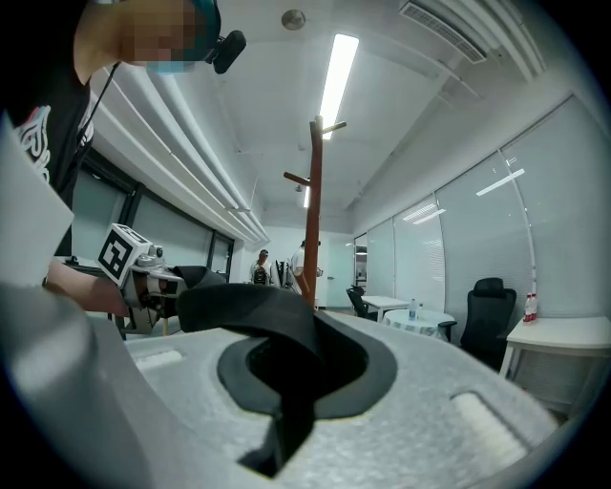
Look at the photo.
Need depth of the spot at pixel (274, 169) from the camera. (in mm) The spot at pixel (274, 169) sits about 3036 millimetres away.
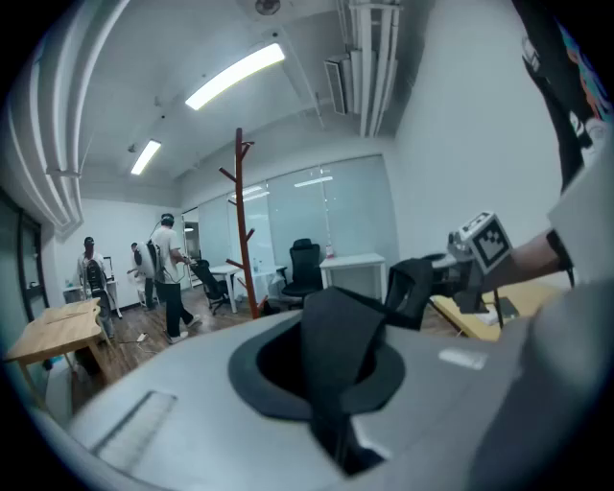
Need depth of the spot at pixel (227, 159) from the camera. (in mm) The spot at pixel (227, 159) sits about 3009 millimetres away.
